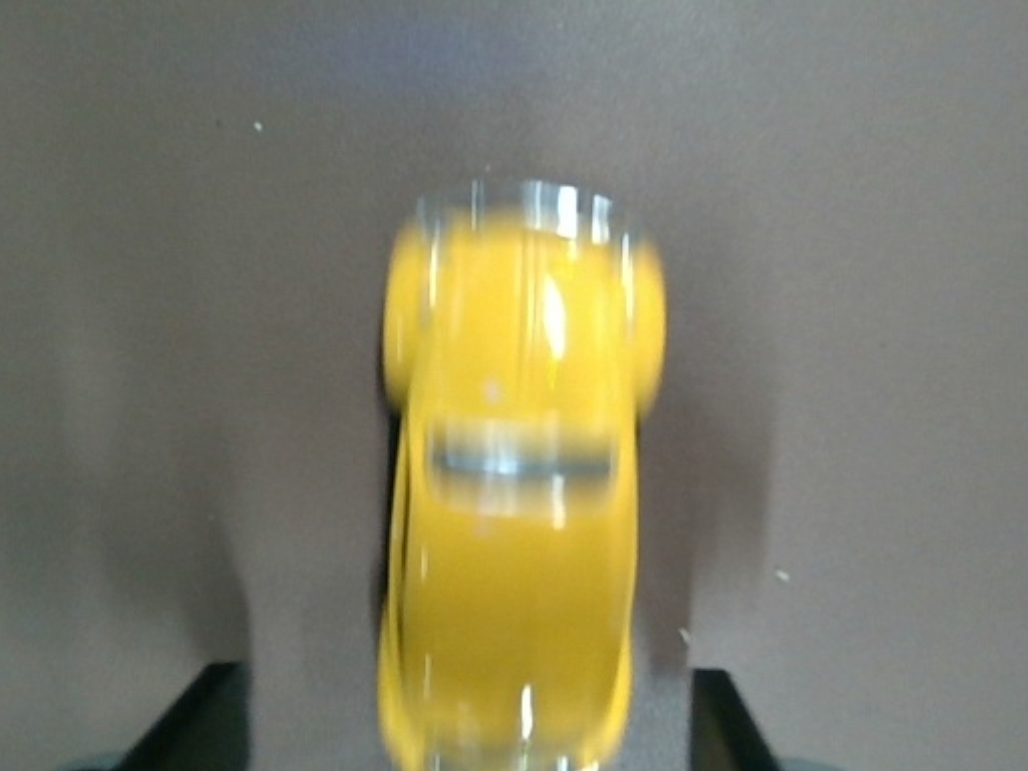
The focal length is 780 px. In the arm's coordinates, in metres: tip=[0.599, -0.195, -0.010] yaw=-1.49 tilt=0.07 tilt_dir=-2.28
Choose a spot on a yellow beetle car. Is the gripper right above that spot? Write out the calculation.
Yellow beetle car: at (525, 302)
Where the gripper would land: (475, 687)
Error right in the image ≈ 0.010 m
Error up in the image ≈ 0.081 m
Image right, in the arm's axes = (cos(yaw), sin(yaw)) = (cos(-1.49), sin(-1.49)) = (0.081, -0.997)
Image up, in the arm's axes = (-sin(yaw), cos(yaw)) = (0.997, 0.081)
Move = error right · image right + error up · image up = 0.010 · (0.081, -0.997) + 0.081 · (0.997, 0.081) = (0.082, -0.003) m
New position = tip + move = (0.599, -0.195) + (0.082, -0.003) = (0.681, -0.198) m
Distance to move = √(0.082² + (-0.003)²) = 0.082 m
Lined up (within 0.02 m)? 0.082 ≥ 0.02, so no
